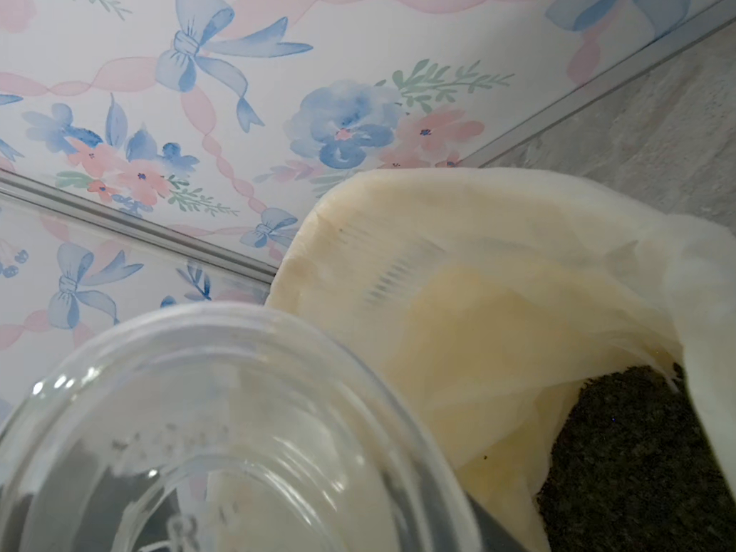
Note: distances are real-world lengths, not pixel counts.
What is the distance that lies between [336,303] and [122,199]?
0.58m

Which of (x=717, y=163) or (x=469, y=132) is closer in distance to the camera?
(x=717, y=163)

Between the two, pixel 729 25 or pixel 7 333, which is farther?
pixel 7 333

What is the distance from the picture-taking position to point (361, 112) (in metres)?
0.61

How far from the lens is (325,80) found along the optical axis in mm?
560

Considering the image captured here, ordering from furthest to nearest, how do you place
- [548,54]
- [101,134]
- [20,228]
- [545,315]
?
[20,228]
[101,134]
[548,54]
[545,315]

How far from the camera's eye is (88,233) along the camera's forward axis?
75.0 cm

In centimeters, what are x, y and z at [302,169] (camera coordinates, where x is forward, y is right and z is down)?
(69.9, -9.8, -14.6)

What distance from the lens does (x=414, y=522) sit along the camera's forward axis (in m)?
0.08

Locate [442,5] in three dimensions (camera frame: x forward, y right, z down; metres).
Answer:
(0.493, 0.069, -0.248)

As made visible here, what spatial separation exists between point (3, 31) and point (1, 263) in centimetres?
35.0

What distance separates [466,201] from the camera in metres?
0.25

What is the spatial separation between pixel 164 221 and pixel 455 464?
62.6 cm

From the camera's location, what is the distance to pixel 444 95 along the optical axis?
1.946ft

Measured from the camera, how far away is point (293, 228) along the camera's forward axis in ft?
2.74

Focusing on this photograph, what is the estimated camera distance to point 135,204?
76.2 centimetres

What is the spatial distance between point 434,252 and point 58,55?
0.49 metres
